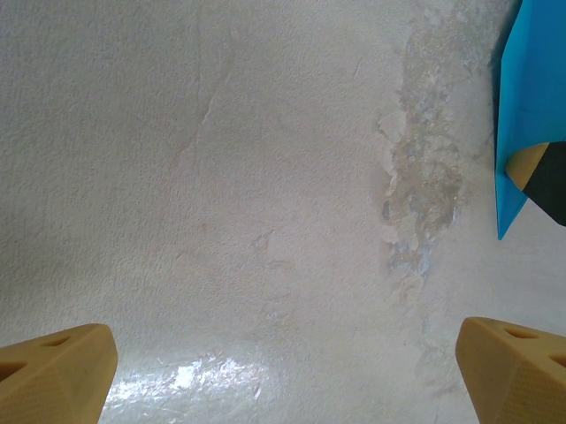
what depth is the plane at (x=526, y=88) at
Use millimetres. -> Its depth is about 255mm.
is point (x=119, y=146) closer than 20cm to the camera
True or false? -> true
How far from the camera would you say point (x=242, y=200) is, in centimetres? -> Estimated at 14.7cm.
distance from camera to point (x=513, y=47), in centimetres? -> It's 25.0cm away.
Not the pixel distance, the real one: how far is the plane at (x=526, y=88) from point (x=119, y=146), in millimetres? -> About 284mm apart.
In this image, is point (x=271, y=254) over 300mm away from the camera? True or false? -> false
